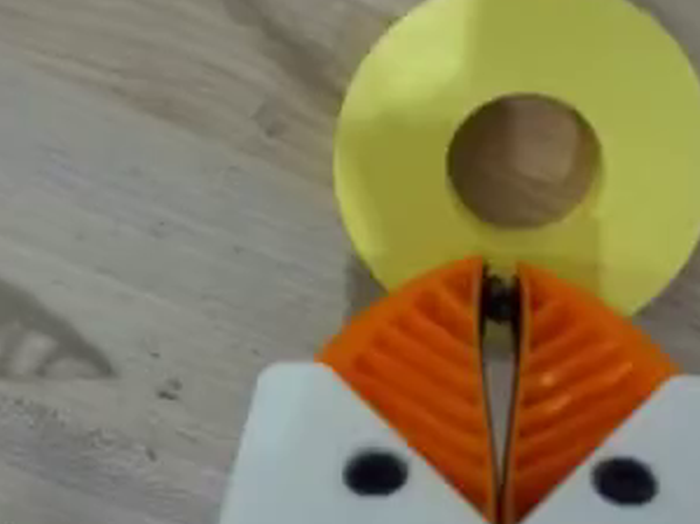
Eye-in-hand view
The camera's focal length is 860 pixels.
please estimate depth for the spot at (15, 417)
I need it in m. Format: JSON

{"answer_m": 0.255}

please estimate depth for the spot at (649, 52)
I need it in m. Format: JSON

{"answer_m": 0.191}

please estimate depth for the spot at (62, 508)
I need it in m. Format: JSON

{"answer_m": 0.264}

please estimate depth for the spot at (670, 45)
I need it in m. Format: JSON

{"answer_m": 0.190}

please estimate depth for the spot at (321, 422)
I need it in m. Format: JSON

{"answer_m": 0.150}

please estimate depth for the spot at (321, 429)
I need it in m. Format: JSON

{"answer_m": 0.149}

